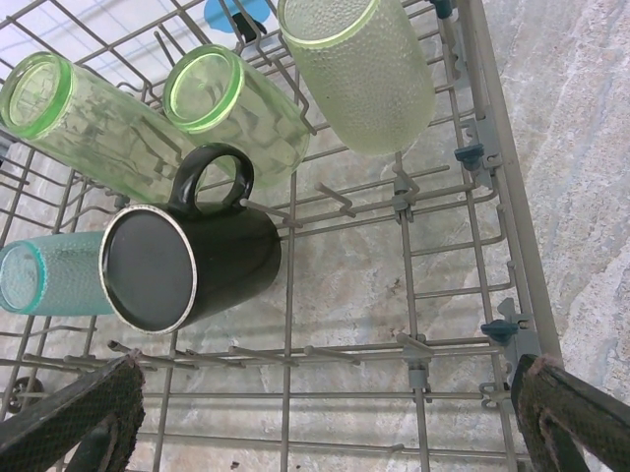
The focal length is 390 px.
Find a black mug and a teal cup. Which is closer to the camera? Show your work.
Black mug: at (188, 266), depth ~ 21.7 cm
Teal cup: at (49, 280), depth ~ 27.1 cm
Compare the depths: 21.7 < 27.1
Closer: black mug
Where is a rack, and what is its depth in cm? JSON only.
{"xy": [404, 237], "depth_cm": 25.8}
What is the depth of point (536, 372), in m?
0.084
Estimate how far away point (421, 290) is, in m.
0.276
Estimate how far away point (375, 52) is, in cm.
19.7
